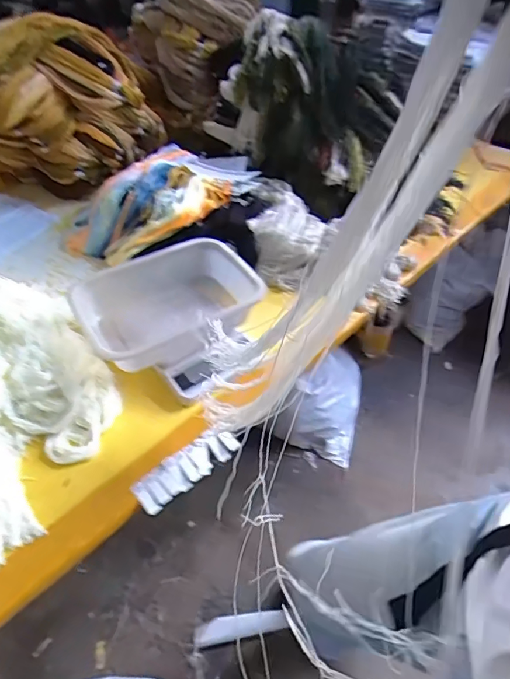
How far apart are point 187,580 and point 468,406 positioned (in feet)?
3.444

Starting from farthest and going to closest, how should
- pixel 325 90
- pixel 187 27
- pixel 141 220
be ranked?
1. pixel 187 27
2. pixel 325 90
3. pixel 141 220

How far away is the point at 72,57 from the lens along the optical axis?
1.064 meters

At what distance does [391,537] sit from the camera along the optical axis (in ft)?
1.815

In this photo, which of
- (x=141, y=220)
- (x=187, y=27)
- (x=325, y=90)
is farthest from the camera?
(x=187, y=27)

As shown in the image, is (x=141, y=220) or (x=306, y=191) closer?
(x=141, y=220)

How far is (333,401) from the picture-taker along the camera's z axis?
4.581 feet

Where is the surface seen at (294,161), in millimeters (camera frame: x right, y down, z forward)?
(92, -415, 1072)

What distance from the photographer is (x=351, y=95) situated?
3.623 ft

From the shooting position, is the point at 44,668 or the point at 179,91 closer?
the point at 44,668

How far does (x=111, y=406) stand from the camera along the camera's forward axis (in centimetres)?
69.6

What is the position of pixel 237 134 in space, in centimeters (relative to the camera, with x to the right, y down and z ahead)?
(-4.3, -51.2, 114.5)

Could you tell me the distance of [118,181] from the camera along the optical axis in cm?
102.9

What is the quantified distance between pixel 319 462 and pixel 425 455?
1.144ft

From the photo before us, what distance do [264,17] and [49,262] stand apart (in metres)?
0.843

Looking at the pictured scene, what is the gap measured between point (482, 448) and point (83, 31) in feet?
5.265

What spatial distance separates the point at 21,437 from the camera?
0.669m

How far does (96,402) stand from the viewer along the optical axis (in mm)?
689

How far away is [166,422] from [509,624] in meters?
0.502

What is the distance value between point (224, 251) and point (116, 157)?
0.519 m

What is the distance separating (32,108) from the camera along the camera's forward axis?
103.2cm

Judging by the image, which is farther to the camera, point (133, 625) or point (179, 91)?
point (179, 91)

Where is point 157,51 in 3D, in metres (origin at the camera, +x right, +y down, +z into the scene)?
(-0.296, -0.877, 1.398)
